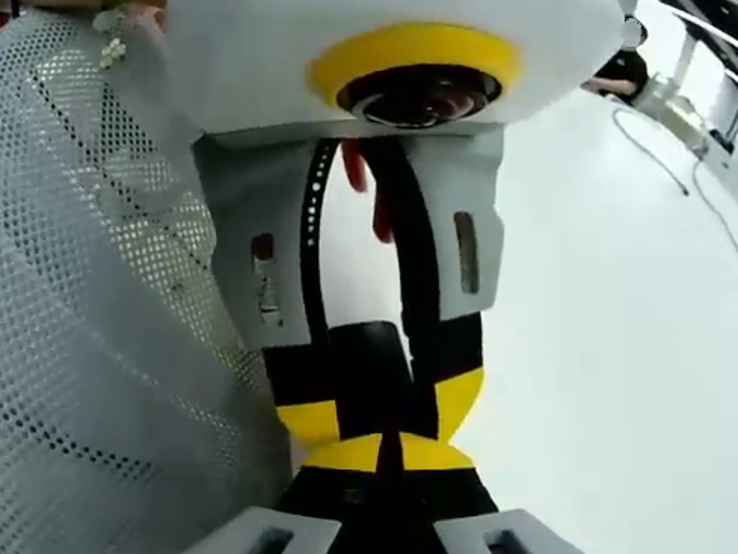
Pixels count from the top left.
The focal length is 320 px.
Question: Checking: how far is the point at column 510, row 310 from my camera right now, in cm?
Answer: 18.7 centimetres

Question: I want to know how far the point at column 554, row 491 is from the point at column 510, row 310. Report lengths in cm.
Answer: 11.6 centimetres

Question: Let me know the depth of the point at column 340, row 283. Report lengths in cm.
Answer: 19.4 centimetres

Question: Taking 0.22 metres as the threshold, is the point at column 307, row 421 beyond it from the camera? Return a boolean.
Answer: False

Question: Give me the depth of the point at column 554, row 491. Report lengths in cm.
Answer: 11.8 centimetres

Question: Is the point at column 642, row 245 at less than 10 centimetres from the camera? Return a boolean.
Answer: False

